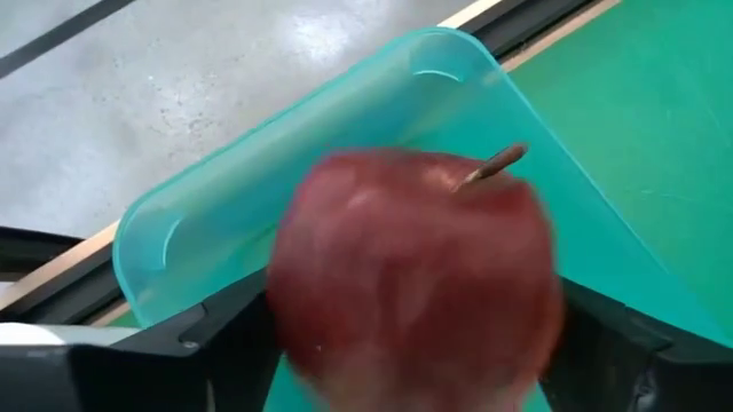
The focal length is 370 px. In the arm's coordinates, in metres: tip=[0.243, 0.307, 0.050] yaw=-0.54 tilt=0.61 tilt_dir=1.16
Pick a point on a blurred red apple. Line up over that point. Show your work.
Blurred red apple: pixel (418, 280)
Spot straight below the gripper: (404, 274)
Gap right in the picture: about 0.003 m
Gap up in the picture: about -0.004 m
Picture right, in the arm's axes = (cos(yaw), sin(yaw)) = (cos(-0.54), sin(-0.54)) = (0.858, -0.514)
Picture up, in the arm's axes = (-sin(yaw), cos(yaw)) = (0.514, 0.858)
Move = gap right * picture right + gap up * picture up = 0.003 * (0.858, -0.514) + (-0.004) * (0.514, 0.858) = (0.001, -0.005) m
New position = tip + move = (0.243, 0.307) + (0.001, -0.005) = (0.244, 0.302) m
Distance to move = sqrt(0.001^2 + (-0.005)^2) = 0.005 m
Already lined up (within 0.02 m)? 0.005 < 0.02, so yes
